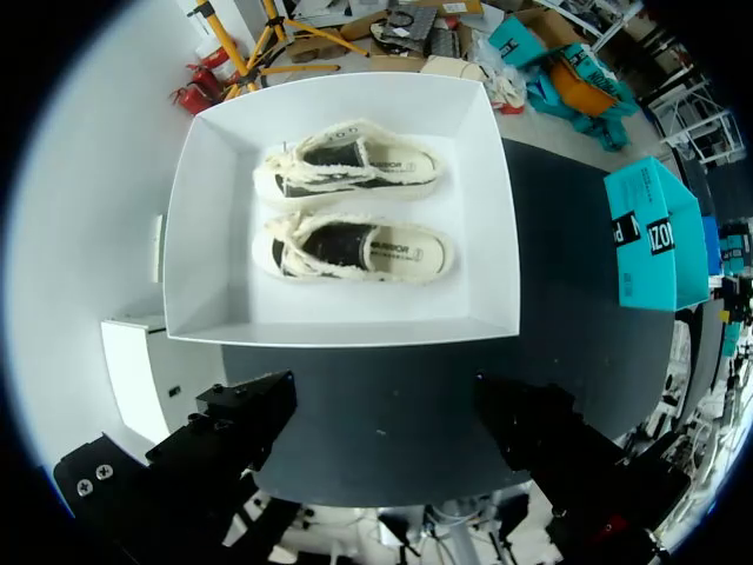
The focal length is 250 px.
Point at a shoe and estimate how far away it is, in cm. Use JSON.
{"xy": [351, 159], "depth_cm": 26.6}
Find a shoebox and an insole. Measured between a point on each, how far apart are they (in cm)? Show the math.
Shoebox: at (220, 299), depth ~ 31.5 cm
Insole: at (401, 252), depth ~ 31.6 cm
Difference in the image plane ~ 27.5 cm
Depth difference = 31.6 - 31.5 = 0.1 cm
Straight-line distance = sqrt(difference in the image plane**2 + depth difference**2) = sqrt(27.5**2 + 0.1**2) = 27.5 cm
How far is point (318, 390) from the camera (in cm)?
34.6
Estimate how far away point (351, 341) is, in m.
0.22
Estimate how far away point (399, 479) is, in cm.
35.1
